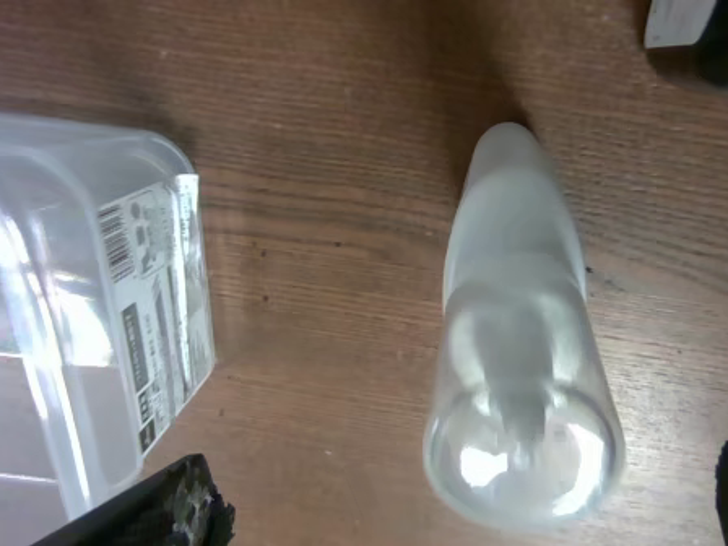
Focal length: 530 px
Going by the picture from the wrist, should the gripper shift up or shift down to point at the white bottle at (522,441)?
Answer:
Move the hand up.
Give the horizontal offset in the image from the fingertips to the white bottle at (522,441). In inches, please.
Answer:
About 0.5 inches to the right.
